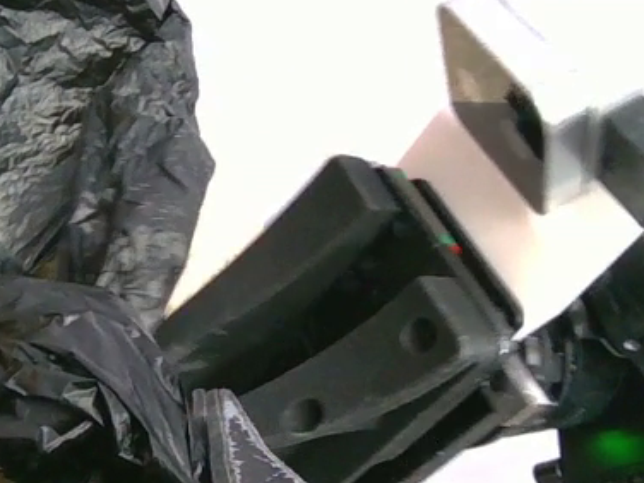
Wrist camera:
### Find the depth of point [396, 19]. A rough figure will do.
Measured from the camera, point [396, 19] is 0.66m away.

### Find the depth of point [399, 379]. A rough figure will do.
Measured from the camera, point [399, 379] is 0.17m away.

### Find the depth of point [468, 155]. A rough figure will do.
Measured from the camera, point [468, 155] is 0.20m away.

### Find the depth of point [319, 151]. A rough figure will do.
Measured from the camera, point [319, 151] is 0.73m away.

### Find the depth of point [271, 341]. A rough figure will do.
Measured from the camera, point [271, 341] is 0.20m away.

